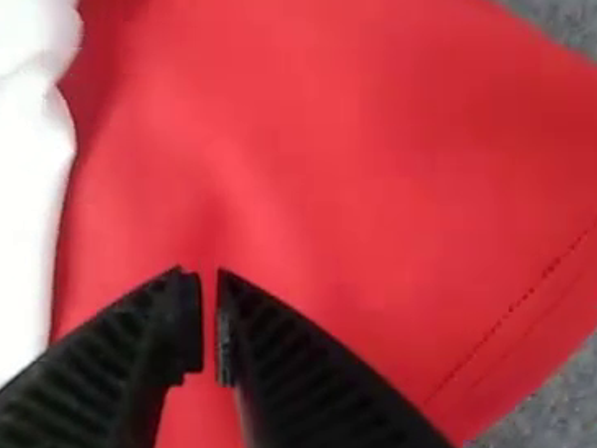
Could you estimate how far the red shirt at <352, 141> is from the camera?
7.3 inches.
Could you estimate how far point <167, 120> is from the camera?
7.2 inches.
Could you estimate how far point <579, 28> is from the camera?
7.6 inches.
